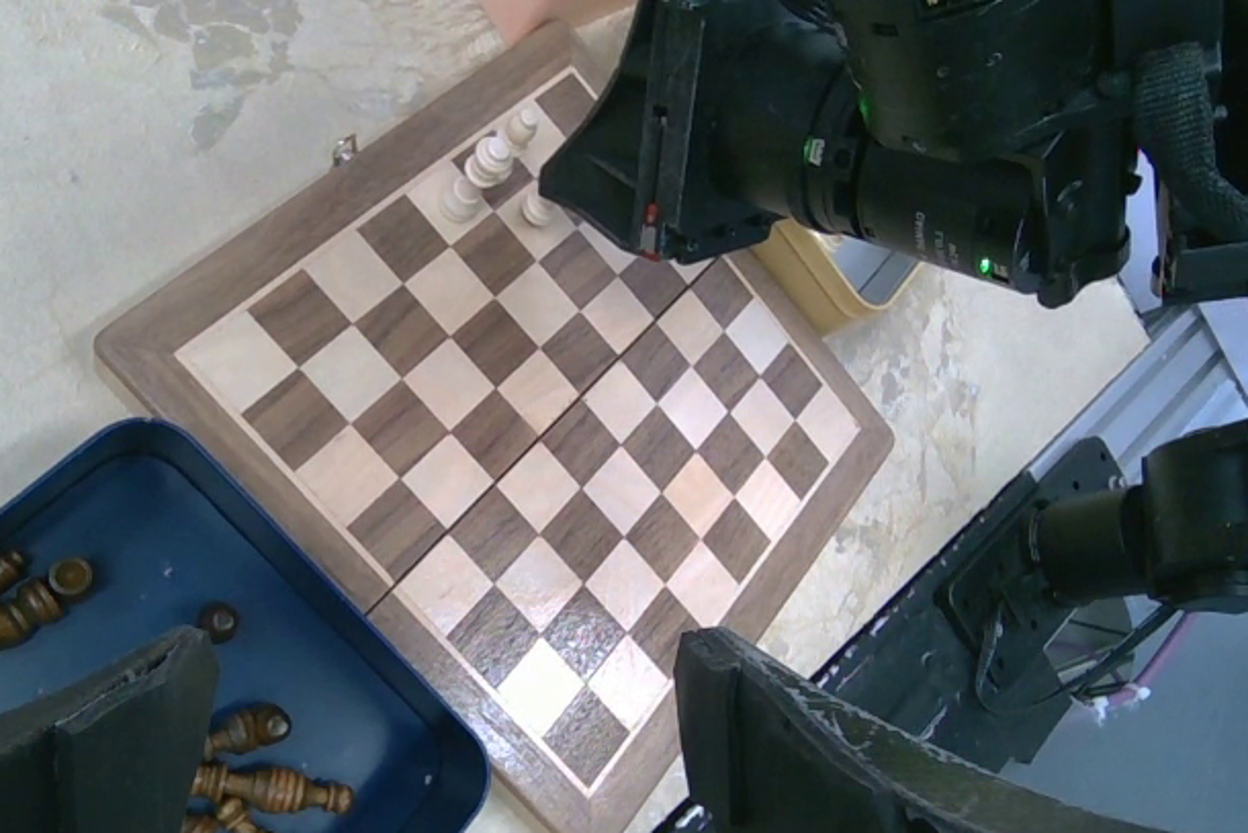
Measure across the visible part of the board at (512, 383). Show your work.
Actual size ≈ 28.2 cm
Edges: (319, 180), (751, 636)
Size in the image = sqrt((751 - 319)^2 + (636 - 180)^2) = 628 px
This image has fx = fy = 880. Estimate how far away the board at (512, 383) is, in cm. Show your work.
Depth = focal length * actual size / size in the image = 880 * 28.2 / 628 = 39.5 cm
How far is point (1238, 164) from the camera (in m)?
0.193
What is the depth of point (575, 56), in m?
0.439
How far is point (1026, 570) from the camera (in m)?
0.523
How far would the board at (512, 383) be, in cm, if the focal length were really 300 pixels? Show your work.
Depth = focal length * actual size / size in the image = 300 * 28.2 / 628 = 13.5 cm
